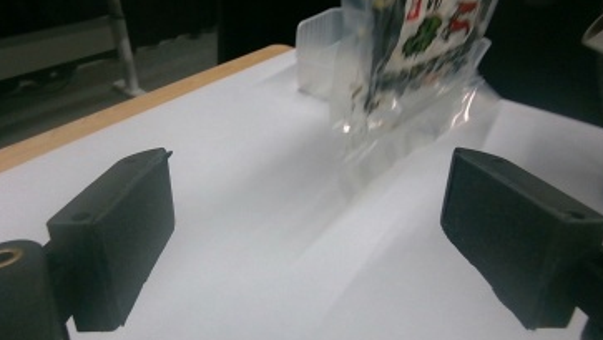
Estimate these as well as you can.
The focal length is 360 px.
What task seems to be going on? Possibly picking up a packaged item
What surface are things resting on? They are on a white tabletop with a light wooden edge.
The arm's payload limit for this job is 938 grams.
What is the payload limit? The payload limit is 938 grams.
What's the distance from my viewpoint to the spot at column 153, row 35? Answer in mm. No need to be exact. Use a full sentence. The distance between the lens and the spot at column 153, row 35 is 2161 mm.
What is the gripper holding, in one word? Nothing
